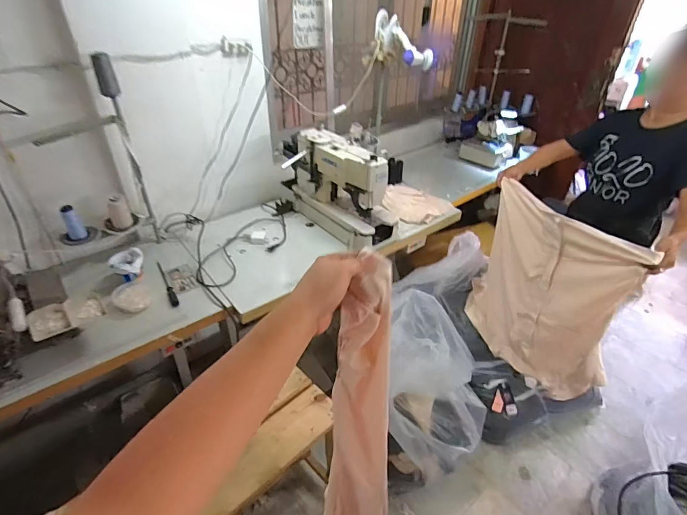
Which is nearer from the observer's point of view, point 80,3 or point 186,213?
point 80,3

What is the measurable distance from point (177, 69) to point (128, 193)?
48.3cm

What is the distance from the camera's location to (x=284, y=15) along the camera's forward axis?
6.146ft

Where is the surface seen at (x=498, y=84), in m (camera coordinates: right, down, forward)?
(1.001, -1.118, 2.506)

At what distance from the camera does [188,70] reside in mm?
1407

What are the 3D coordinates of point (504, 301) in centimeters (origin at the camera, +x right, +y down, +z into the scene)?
(63.3, 17.2, 152.7)

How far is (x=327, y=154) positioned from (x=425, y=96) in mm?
1414

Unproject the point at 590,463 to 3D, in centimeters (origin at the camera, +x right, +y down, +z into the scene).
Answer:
(98.8, 82.7, 156.4)

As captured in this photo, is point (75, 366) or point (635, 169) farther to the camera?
point (635, 169)

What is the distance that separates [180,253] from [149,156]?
1.199 feet

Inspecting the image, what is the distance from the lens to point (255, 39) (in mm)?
1573

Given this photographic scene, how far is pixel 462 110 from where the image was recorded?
250.5cm

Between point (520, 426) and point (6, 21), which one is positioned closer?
point (6, 21)

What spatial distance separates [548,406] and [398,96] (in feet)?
6.714

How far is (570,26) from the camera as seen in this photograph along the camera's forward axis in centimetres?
209.3

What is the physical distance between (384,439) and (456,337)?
0.956 metres

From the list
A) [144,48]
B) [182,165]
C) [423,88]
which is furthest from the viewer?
[423,88]

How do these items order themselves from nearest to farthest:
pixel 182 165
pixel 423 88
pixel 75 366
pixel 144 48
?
1. pixel 75 366
2. pixel 144 48
3. pixel 182 165
4. pixel 423 88

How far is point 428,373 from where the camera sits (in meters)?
1.379

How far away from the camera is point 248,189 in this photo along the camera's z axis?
195.5 cm

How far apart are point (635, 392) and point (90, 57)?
8.870 ft

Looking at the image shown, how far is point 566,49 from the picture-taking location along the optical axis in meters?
2.181

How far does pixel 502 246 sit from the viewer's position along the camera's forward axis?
1.538 meters
